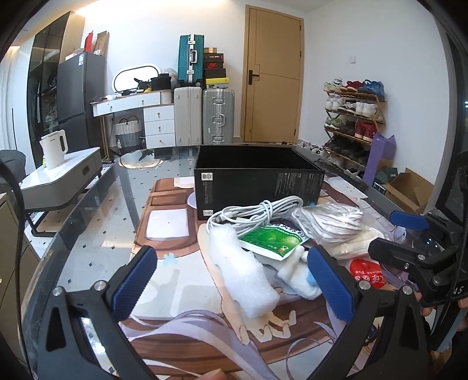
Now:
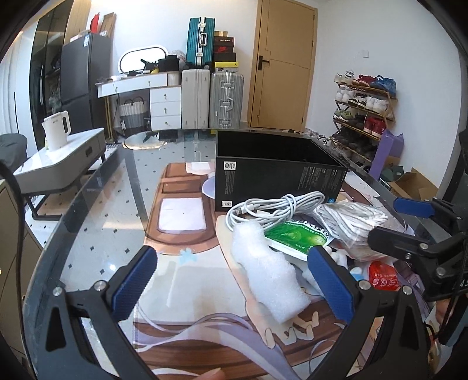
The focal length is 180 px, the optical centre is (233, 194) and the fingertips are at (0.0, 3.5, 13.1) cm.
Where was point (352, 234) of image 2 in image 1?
[323, 232]
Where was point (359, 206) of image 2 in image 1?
[336, 206]
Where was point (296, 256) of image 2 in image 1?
[270, 256]
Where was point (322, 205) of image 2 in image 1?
[299, 209]
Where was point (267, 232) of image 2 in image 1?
[244, 236]
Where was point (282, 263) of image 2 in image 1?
[253, 263]
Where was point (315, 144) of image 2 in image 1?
[294, 152]
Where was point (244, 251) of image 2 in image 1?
[219, 252]
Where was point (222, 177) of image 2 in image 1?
[201, 188]
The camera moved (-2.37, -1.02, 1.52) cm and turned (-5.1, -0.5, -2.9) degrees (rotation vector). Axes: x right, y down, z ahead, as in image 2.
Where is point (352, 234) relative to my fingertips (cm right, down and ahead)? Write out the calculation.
In image 1: (323, 232)
Lens distortion: too large to triangulate
Estimated depth ≈ 12.7 cm
Right of the camera ≈ 10.3 cm
Down from the camera ≈ 3.5 cm
Offset = (right, down, depth) - fingertips = (10.3, 3.5, 12.7) - (0.0, 3.5, 13.1) = (10.3, 0.0, -0.4) cm
Would closing now pinch that exact spot? no
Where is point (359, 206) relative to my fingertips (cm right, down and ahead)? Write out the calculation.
In image 1: (336, 206)
Lens distortion: too large to triangulate
Estimated depth ≈ 15.2 cm
Right of the camera ≈ 13.1 cm
Down from the camera ≈ 1.2 cm
Offset = (right, down, depth) - fingertips = (13.1, 1.2, 15.2) - (0.0, 3.5, 13.1) = (13.1, -2.3, 2.1) cm
Would closing now pinch that exact spot? no
